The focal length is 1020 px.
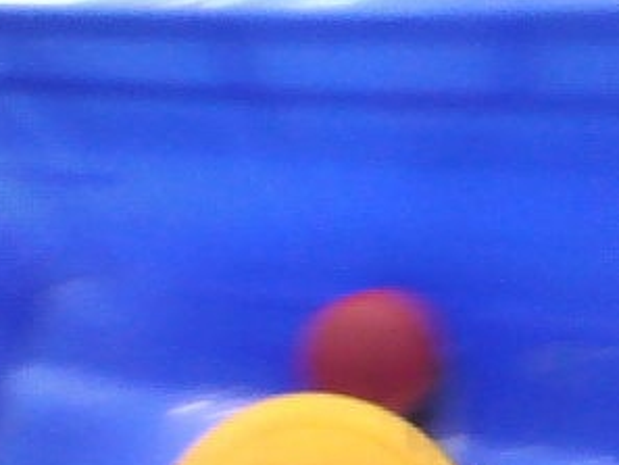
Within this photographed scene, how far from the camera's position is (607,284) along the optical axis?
0.30m

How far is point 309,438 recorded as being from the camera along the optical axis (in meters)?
0.11

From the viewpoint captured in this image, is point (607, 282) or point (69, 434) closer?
point (607, 282)

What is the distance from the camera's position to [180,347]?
0.37 meters

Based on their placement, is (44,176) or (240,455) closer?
(240,455)

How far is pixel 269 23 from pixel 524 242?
102 mm

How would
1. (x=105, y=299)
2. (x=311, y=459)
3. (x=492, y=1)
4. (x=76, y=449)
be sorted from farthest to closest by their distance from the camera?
(x=105, y=299) → (x=76, y=449) → (x=492, y=1) → (x=311, y=459)

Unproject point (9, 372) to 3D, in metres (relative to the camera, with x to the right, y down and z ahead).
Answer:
(-0.112, 0.052, 0.379)

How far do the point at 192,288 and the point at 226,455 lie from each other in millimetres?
267

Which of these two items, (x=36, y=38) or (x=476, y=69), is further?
(x=36, y=38)

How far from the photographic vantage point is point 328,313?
0.27 meters

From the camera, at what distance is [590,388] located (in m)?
0.32

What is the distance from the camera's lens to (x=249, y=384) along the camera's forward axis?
0.35 m

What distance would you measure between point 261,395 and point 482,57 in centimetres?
16.8

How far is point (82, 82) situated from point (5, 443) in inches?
6.31

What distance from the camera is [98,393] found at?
36.8cm

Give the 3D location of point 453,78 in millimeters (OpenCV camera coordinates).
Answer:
(32, -34, 231)

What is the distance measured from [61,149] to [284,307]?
100 mm

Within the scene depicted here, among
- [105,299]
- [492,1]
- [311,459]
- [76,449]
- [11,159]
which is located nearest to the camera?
[311,459]

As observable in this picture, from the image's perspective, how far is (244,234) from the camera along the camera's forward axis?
0.33 m

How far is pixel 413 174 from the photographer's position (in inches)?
10.59

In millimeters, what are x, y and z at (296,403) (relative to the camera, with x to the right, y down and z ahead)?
(-1, 19, 113)

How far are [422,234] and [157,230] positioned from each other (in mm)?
93
